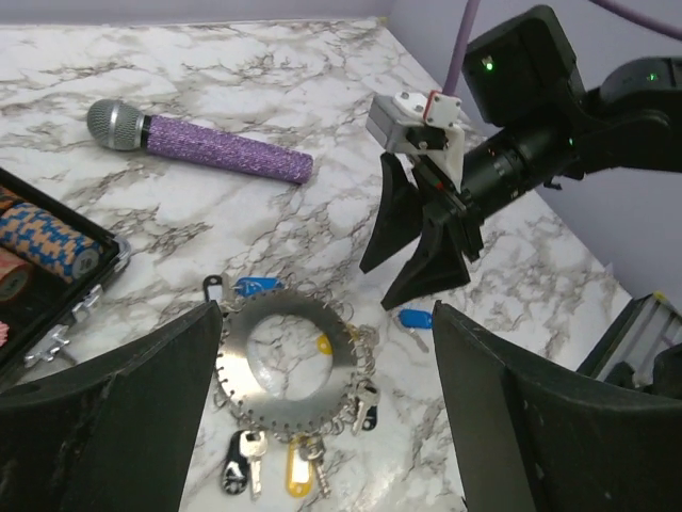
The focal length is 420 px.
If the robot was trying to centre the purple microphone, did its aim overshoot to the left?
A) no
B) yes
A) no
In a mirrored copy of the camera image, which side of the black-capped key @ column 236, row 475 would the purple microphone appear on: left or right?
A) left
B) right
B) right
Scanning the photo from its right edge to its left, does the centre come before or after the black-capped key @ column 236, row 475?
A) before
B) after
A) before
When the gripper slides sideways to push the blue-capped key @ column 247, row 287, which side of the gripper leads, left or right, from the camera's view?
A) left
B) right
A) left
